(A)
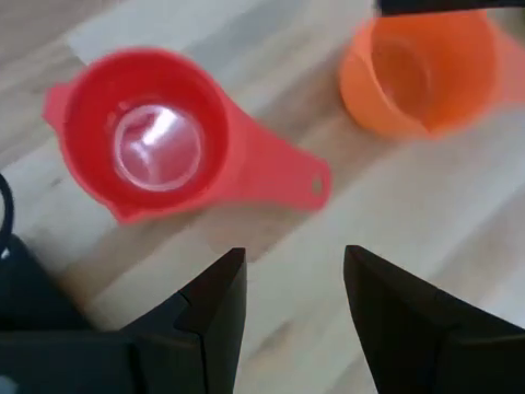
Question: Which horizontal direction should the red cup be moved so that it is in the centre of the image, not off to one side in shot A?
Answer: Right.

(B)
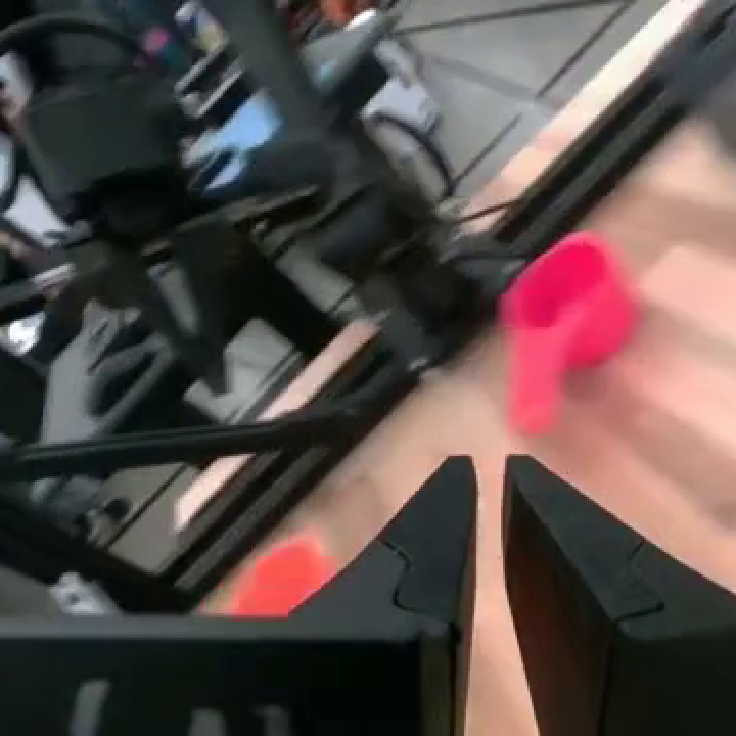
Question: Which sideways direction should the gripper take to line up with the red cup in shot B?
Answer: Right.

